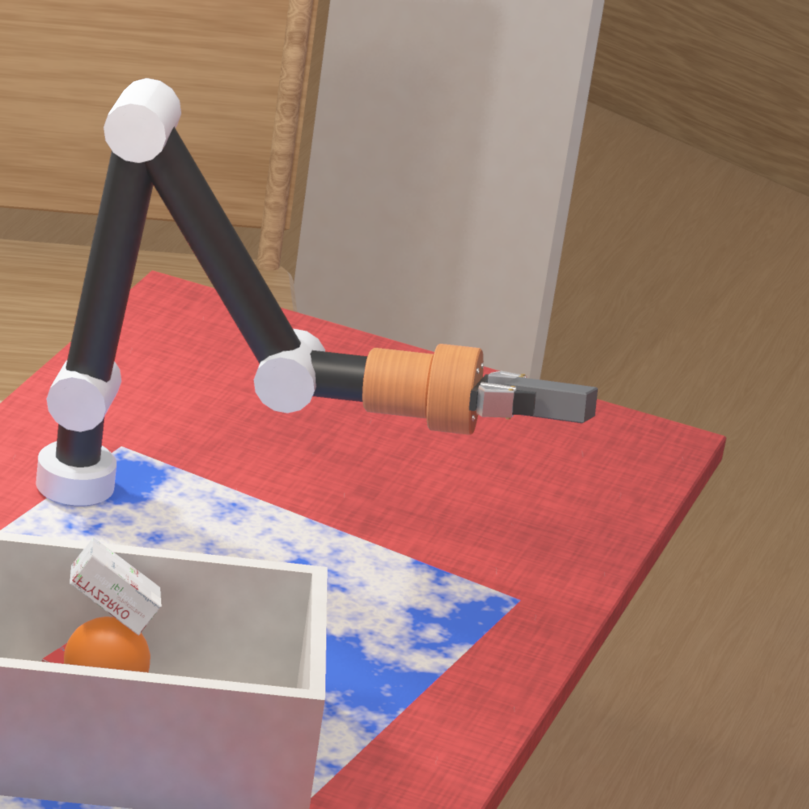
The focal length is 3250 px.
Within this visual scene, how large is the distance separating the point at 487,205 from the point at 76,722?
2052 mm

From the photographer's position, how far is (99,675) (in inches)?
98.70

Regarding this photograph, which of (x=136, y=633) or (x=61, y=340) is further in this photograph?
(x=61, y=340)

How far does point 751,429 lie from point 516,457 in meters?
1.635

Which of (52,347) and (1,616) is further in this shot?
(52,347)

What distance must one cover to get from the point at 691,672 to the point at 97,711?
1725mm

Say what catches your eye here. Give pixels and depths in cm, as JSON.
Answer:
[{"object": "block", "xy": [560, 399], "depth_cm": 284.5}]

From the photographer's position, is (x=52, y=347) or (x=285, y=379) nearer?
(x=285, y=379)

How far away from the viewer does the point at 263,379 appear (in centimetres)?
287.6

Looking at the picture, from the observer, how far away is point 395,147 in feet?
14.730

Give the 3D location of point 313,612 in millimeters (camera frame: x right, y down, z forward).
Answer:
(-74, 168, 2630)

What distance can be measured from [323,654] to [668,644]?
5.464 ft

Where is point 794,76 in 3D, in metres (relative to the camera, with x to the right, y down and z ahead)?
(0.658, -0.553, 5.480)

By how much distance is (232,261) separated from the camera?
2844mm

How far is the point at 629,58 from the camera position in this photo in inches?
224.13

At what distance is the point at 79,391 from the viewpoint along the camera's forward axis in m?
2.912

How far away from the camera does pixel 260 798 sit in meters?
2.561

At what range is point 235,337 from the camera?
130.14 inches
